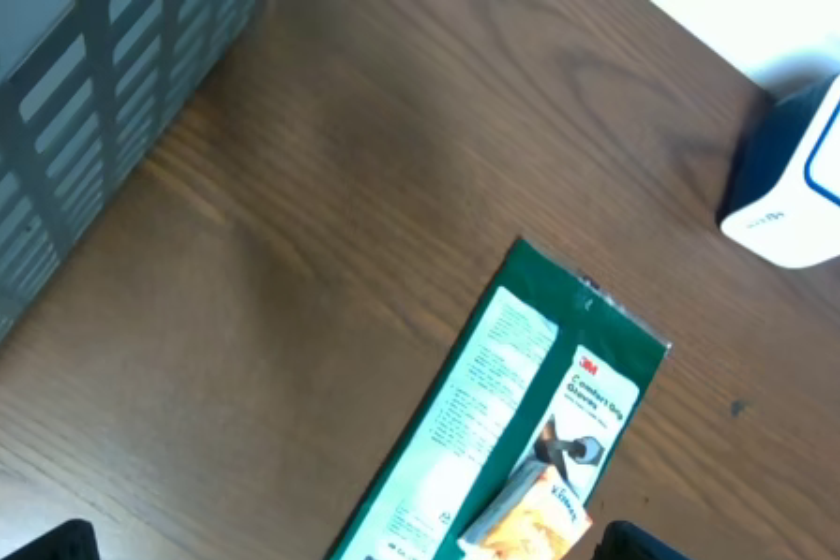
Seen from the camera, would moving leftward make the gripper's sideways miss of the package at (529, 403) worse?
a) yes
b) no
Answer:
a
If the package slid a bit leftward in the camera's view, would the room between it and the gripper become smaller or larger?
a) larger
b) smaller
Answer:
b
